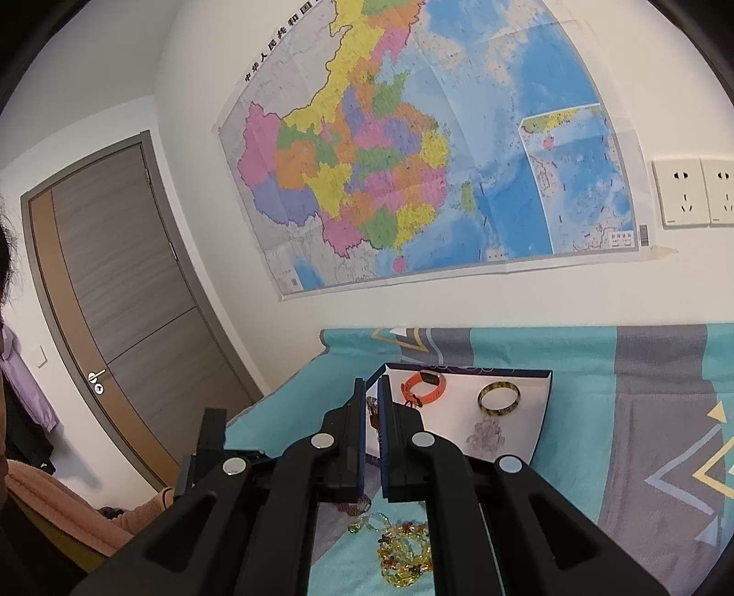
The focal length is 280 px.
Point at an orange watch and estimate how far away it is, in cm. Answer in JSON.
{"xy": [429, 377], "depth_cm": 43.6}
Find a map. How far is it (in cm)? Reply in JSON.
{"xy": [391, 139], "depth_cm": 38.5}
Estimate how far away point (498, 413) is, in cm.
32.1
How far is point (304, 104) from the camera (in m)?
0.438
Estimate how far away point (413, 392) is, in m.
0.441
